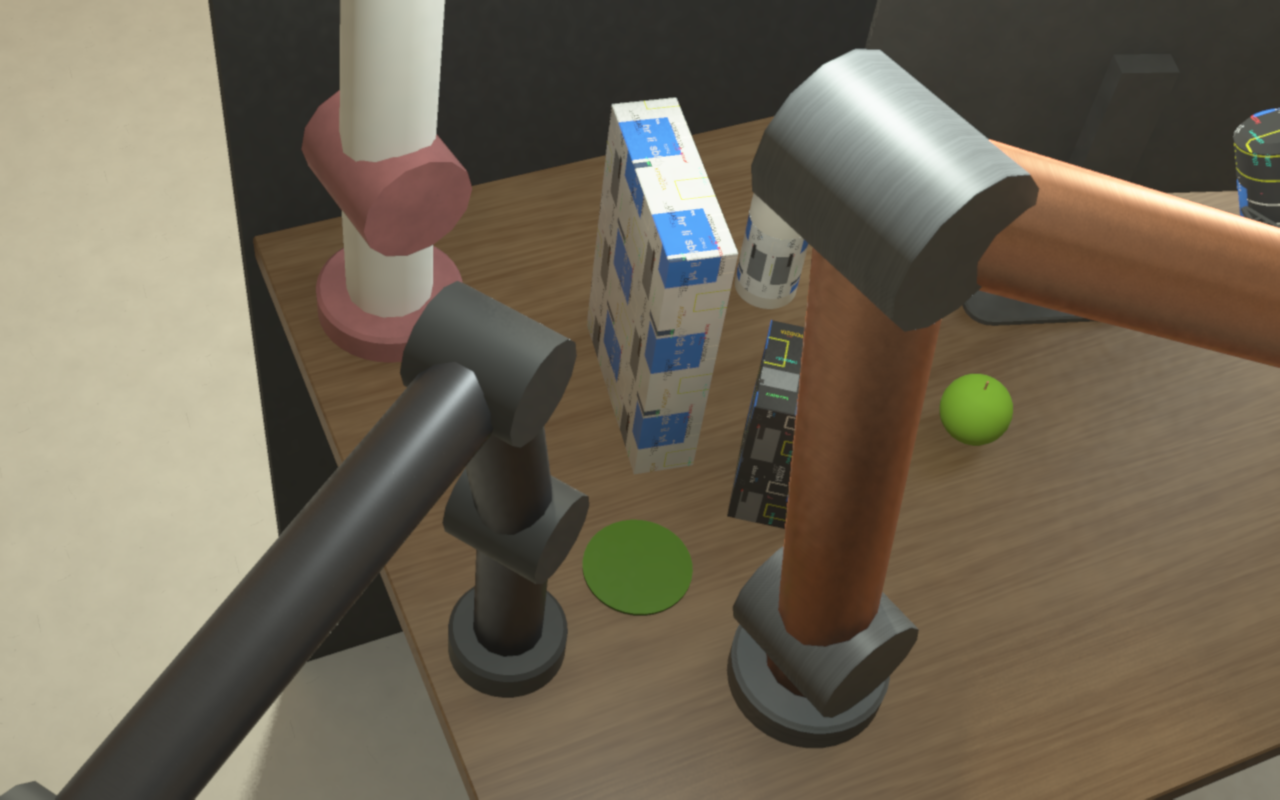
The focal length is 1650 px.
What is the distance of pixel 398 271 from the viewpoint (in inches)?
58.15

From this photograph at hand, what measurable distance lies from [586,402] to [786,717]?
372 millimetres

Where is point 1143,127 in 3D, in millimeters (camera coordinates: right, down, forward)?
(465, -252, 1521)

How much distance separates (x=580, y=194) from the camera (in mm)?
1696

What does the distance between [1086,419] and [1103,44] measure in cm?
35.3

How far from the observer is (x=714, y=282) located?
1297mm

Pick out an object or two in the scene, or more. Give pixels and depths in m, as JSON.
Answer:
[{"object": "coaster", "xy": [637, 567], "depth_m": 1.419}]

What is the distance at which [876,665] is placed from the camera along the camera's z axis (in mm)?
1273

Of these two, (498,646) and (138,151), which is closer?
(498,646)

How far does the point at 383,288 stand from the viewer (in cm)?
149.2

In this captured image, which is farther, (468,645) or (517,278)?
(517,278)

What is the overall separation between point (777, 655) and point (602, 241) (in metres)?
0.42

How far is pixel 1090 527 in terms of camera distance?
1.50 metres

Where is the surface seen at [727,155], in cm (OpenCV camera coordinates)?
(9.3, -26.1, 175.4)

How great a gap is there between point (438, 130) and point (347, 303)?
0.20 metres

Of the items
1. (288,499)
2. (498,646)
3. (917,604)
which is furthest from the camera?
(288,499)

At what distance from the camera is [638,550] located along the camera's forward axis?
4.691 ft

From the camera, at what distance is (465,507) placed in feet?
3.88
